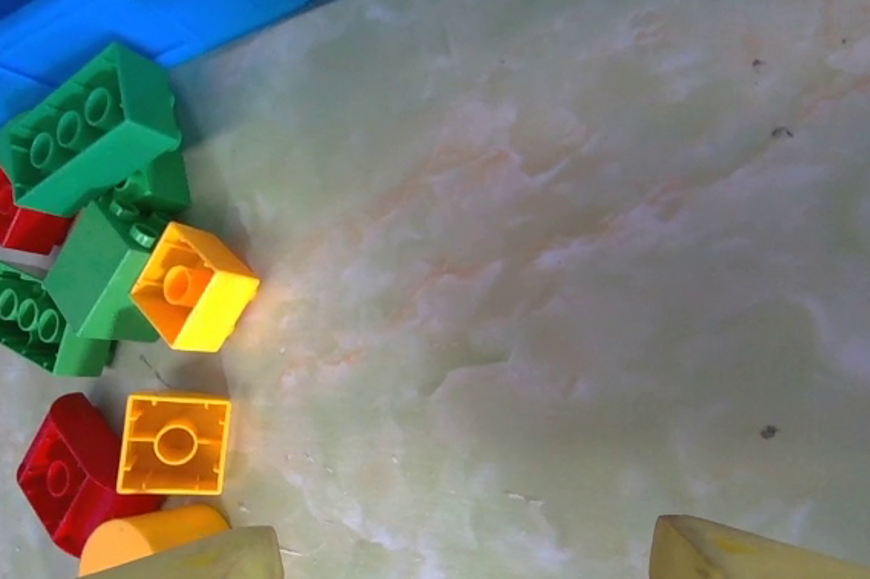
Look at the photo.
### Suppose the image is rotated so its right edge becomes the top edge. Would the green brick at pixel column 19, row 316 be above or below the orange lego at pixel column 193, row 291?
Below

### Treated as a south-up map, would the small red lego at pixel column 68, row 472 lie to the north of the orange lego at pixel column 193, row 291?
Yes

### Swiping the small red lego at pixel column 68, row 472 away from the gripper: left or right, from the camera's view?
Left

### Which is safer from a crop that removes the bottom part of the photo, the small red lego at pixel column 68, row 472 or the orange lego at pixel column 193, row 291?
The orange lego

### Should the operator aim the camera further left or right to frame the orange lego at pixel column 193, row 291 in the middle?
Left

